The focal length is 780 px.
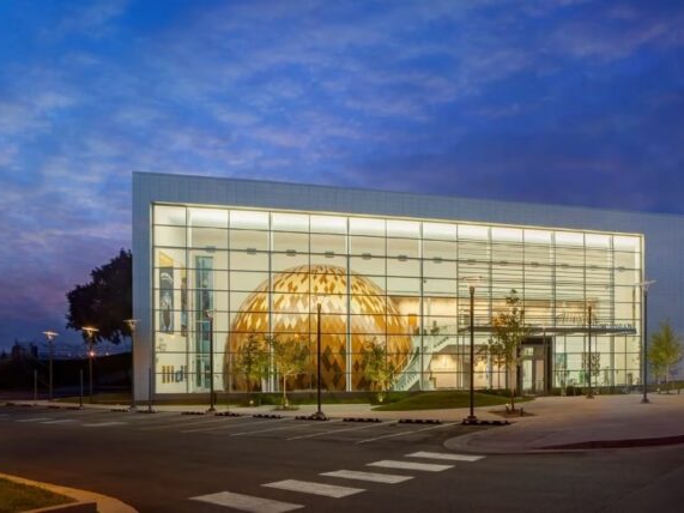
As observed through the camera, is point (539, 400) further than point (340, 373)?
No

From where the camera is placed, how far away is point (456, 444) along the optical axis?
824 inches

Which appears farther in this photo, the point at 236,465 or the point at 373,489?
the point at 236,465

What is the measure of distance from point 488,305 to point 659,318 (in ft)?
51.8

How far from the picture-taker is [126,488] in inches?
556

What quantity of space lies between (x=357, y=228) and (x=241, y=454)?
3626 cm

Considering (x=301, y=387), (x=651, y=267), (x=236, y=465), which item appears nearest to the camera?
(x=236, y=465)

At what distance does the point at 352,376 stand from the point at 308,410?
526 inches

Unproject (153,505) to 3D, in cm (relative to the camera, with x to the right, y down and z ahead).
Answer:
(-299, 395, 1238)

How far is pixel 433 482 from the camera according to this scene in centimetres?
1415

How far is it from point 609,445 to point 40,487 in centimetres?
1326

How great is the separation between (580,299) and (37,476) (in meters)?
52.1

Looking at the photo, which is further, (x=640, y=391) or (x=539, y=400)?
(x=640, y=391)

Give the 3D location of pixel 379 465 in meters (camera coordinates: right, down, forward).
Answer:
(0.80, 4.49, 16.76)

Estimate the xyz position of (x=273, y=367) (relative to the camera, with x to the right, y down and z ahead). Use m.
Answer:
(-4.15, 6.74, 47.42)

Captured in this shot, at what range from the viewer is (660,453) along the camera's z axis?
57.6ft

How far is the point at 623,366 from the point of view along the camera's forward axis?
206 ft

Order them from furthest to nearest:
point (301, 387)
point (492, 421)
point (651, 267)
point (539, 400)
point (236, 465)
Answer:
point (651, 267) → point (301, 387) → point (539, 400) → point (492, 421) → point (236, 465)

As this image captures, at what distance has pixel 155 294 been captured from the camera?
4974 centimetres

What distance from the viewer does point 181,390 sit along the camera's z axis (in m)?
49.6

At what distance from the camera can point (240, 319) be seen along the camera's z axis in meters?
51.9

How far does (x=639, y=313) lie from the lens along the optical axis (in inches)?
2524

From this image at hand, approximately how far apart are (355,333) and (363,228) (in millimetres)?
7427
